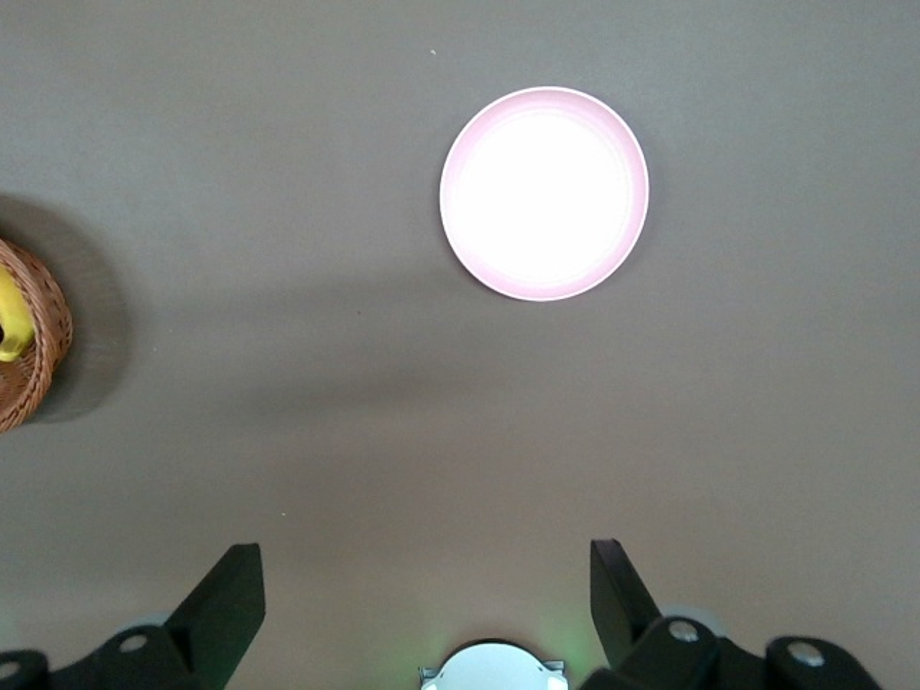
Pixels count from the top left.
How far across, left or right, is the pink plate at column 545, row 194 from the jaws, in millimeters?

That's 93 millimeters right.

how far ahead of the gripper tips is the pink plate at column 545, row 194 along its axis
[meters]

About 0.392 meters, forward only.

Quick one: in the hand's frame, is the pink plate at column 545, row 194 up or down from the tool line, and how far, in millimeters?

It's 162 millimeters up in the gripper's frame.

